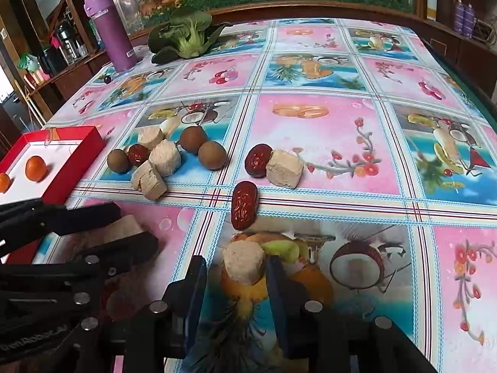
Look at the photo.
**Question:** If you convert top-origin pixel y to y-up coordinates using y' = height - y, which has the larger y', the purple bottle at (116,46) or the red date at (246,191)?
(A) the purple bottle
(B) the red date
**Answer:** (A)

**Question:** To widen the gap between the red date and the purple bottle at (116,46) by moving only the red date, should it be shoved left or right in the image?
(A) left
(B) right
**Answer:** (B)

**Question:** If the picture loses rows of pixels from its top, does the red date outlast the purple bottle at (116,46)?
(A) no
(B) yes
**Answer:** (B)

**Question:** Is the part of the red-rimmed white tray at (67,150) lost if only the right half of the frame is kept?
(A) yes
(B) no
**Answer:** (A)

**Question:** If the purple bottle at (116,46) and the red date were lined up directly in front of the lens without changing how far each is from it, which would stay fully visible, the purple bottle at (116,46) or the red date?
(A) the red date
(B) the purple bottle
**Answer:** (A)

**Question:** Spin the picture a full turn in its own plane. Which side of the red date is the purple bottle at (116,46) on then, right or left?
(A) left
(B) right
**Answer:** (A)

